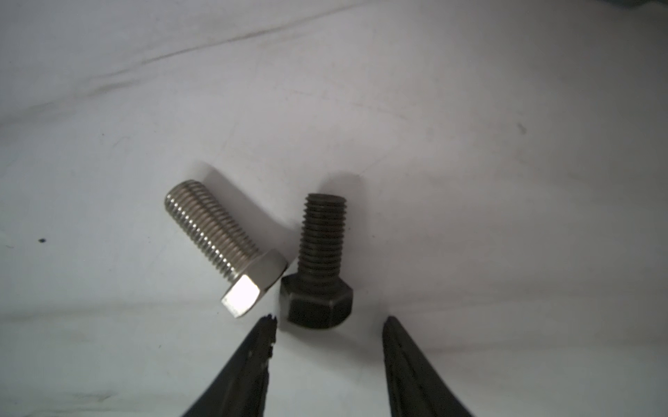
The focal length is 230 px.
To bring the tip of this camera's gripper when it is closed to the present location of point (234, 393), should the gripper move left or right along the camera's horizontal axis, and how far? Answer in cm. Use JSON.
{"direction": "left", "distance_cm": 2.3}

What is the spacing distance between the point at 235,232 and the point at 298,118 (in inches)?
1.80

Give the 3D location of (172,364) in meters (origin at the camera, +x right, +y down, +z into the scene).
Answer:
(-0.075, 0.077, 0.115)

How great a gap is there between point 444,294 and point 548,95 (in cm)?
7.3

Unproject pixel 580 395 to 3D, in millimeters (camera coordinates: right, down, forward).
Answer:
(98, 72, 91)

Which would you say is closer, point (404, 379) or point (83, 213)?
point (404, 379)

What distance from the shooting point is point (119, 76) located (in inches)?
3.68

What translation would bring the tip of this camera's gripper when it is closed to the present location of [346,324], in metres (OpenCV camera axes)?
(0.010, 0.000, 0.005)

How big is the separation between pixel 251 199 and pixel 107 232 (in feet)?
0.24

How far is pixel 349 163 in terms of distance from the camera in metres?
0.09

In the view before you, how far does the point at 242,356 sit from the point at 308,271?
0.03 m

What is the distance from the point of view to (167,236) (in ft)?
0.34

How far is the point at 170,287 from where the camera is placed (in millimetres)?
107

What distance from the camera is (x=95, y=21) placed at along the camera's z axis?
0.299 feet

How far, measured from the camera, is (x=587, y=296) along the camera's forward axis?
8.4cm

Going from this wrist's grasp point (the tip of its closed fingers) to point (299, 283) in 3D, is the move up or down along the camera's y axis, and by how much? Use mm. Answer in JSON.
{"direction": "up", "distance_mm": 24}

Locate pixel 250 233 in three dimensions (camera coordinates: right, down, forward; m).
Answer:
(-0.032, 0.014, 0.098)

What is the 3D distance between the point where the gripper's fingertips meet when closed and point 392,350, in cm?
2.7

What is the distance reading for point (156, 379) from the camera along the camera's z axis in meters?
0.12

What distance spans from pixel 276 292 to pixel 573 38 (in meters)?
0.13

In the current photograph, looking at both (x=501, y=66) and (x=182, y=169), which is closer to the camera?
(x=501, y=66)

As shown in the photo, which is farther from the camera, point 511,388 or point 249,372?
point 511,388

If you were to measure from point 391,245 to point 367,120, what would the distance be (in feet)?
0.15

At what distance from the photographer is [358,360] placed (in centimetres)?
10.2

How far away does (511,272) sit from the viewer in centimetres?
8.6
